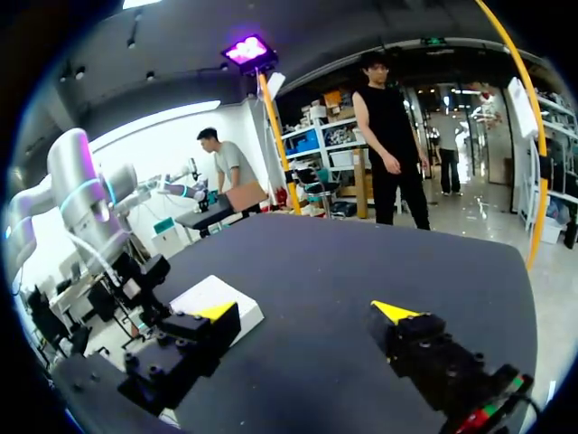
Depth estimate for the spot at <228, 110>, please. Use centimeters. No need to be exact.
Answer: about 316 cm
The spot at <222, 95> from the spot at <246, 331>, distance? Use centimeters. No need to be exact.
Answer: about 406 cm
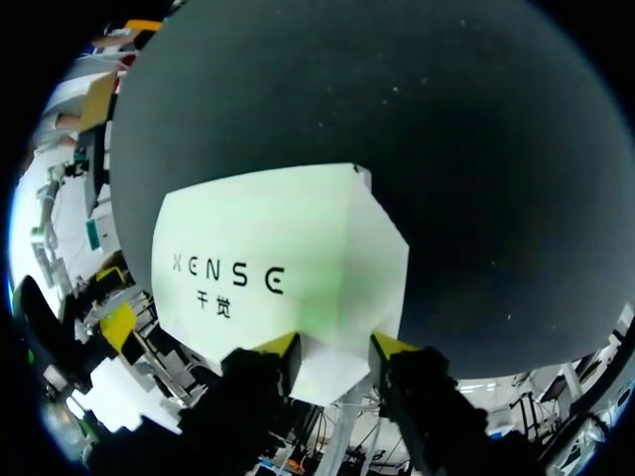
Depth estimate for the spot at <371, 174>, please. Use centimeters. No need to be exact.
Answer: about 13 cm
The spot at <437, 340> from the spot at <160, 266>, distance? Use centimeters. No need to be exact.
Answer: about 28 cm
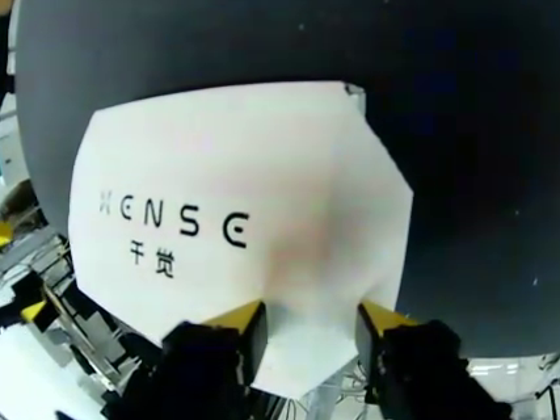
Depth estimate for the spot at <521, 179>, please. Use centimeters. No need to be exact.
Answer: about 11 cm
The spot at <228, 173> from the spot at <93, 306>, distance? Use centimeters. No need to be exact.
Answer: about 296 cm
